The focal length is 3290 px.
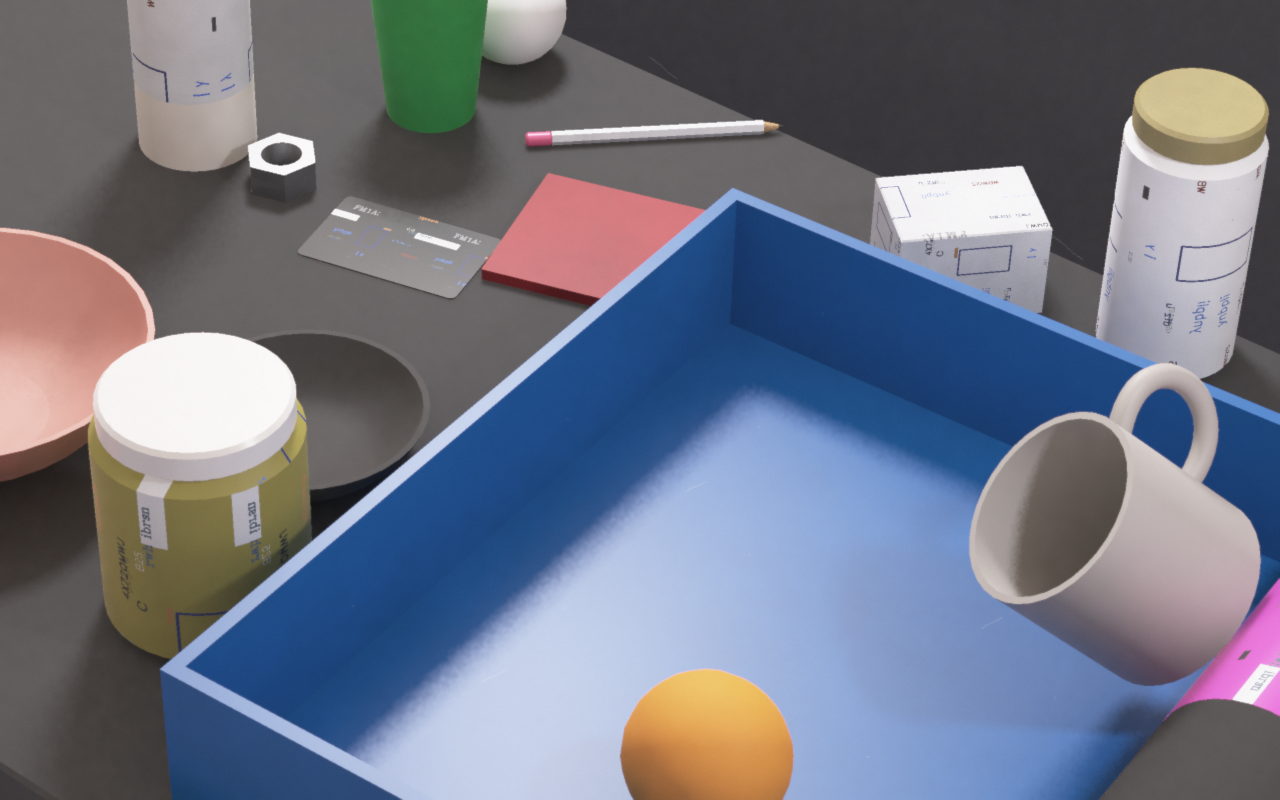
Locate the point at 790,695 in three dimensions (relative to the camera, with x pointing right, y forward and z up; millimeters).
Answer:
(62, 1363, -123)

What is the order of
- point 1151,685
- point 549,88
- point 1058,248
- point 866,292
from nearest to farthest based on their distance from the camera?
point 1151,685, point 866,292, point 549,88, point 1058,248

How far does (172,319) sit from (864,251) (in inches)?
13.06

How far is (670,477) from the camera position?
147.0cm

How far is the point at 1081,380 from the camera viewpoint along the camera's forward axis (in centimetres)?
144.8

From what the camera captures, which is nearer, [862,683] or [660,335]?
[862,683]

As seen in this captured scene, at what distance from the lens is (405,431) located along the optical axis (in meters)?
1.470

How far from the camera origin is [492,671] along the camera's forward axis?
136.9cm

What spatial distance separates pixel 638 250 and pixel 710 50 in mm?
413

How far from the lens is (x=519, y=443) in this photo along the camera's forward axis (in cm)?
142.5

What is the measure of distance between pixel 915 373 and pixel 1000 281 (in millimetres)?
83

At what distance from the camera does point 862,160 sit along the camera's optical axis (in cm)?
195.1

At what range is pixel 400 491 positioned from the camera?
1353 millimetres

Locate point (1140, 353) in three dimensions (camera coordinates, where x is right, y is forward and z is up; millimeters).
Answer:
(232, 1524, 22)

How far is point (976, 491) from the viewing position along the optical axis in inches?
57.80

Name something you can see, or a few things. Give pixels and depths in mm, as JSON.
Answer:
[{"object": "tile", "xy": [582, 239], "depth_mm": 1604}, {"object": "mug", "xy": [1153, 552], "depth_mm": 1270}]

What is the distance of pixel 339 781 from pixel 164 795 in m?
0.115
